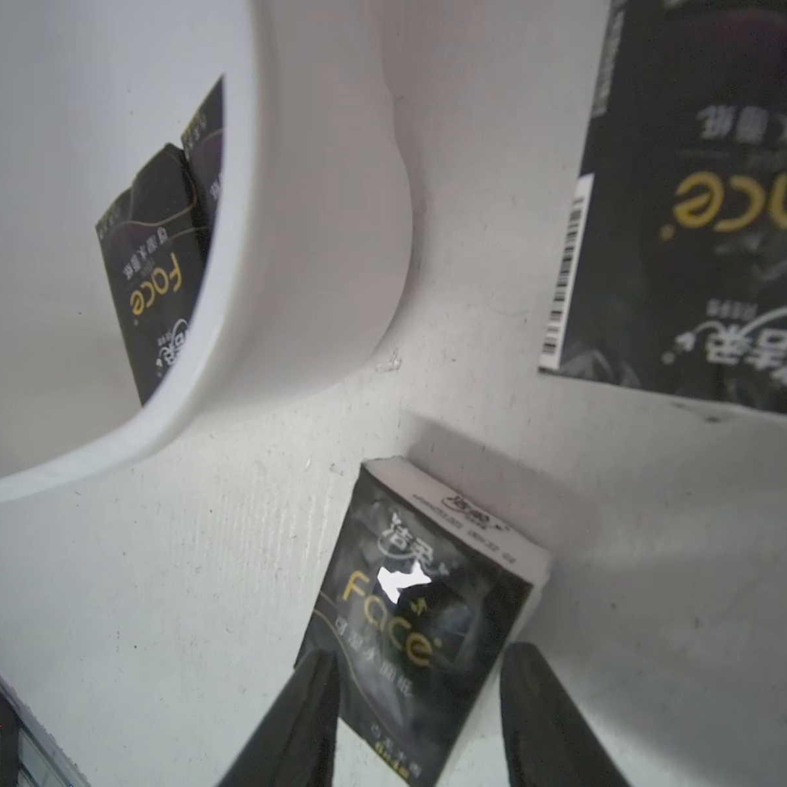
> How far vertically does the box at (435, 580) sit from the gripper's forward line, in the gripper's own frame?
Jog 16 mm up.
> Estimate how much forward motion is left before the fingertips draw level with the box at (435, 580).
Looks like 5 mm.
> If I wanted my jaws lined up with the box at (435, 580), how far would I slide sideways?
It's 7 mm right.
